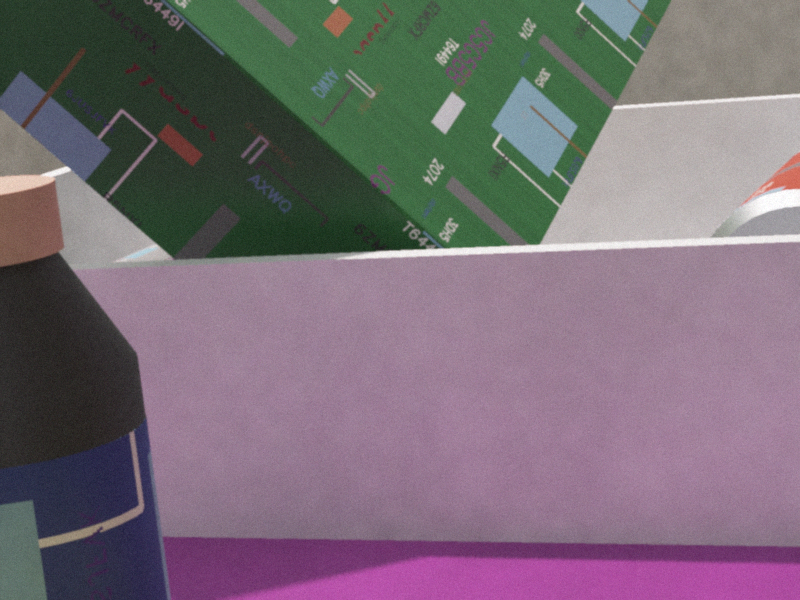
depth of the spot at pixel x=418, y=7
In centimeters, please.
57cm
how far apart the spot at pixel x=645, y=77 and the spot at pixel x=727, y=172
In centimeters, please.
293cm
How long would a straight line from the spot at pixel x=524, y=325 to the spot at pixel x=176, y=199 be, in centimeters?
11cm
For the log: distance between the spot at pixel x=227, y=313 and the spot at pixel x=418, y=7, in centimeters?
11cm
